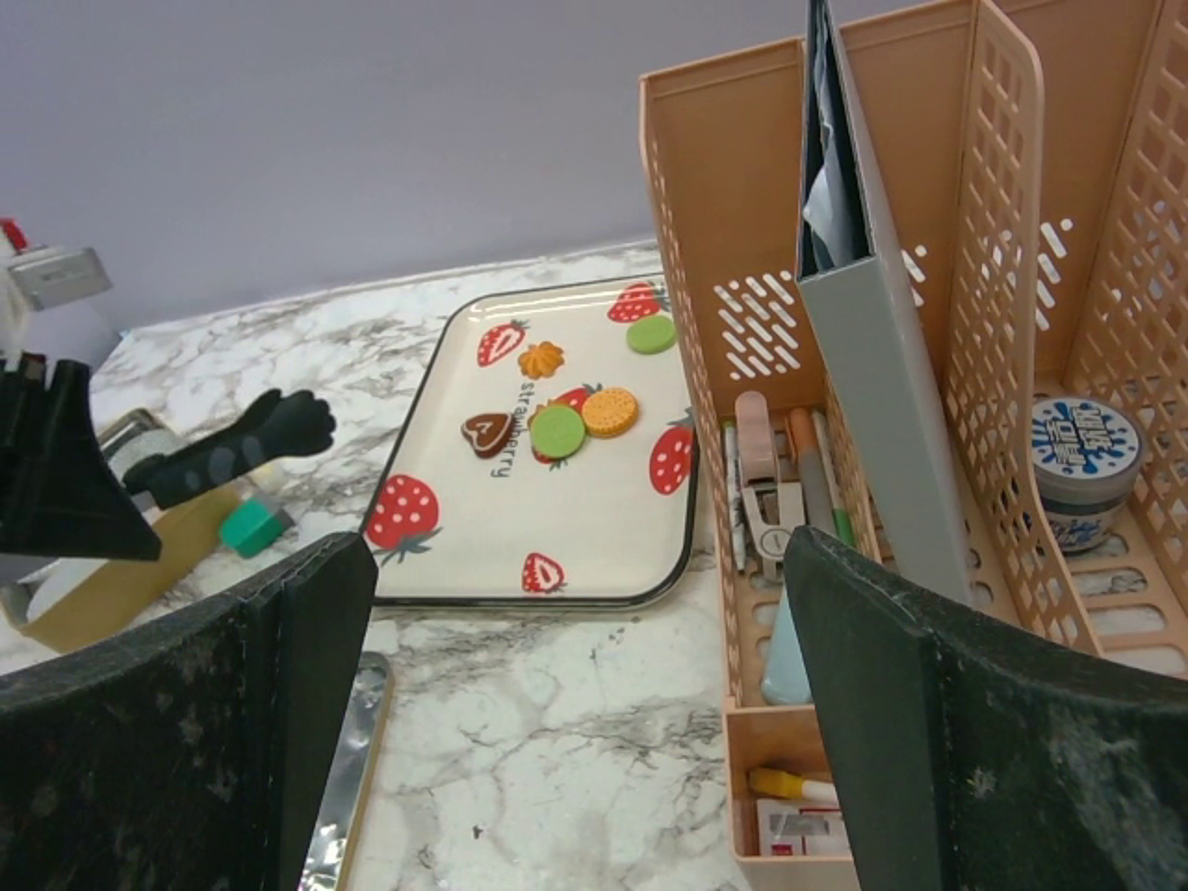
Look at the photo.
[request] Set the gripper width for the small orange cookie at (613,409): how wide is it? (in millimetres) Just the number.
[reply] 44
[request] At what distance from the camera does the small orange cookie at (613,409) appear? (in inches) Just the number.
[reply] 23.4
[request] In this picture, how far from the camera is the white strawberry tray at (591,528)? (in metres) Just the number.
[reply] 0.533
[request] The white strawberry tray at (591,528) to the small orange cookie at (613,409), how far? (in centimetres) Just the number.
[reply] 11.0
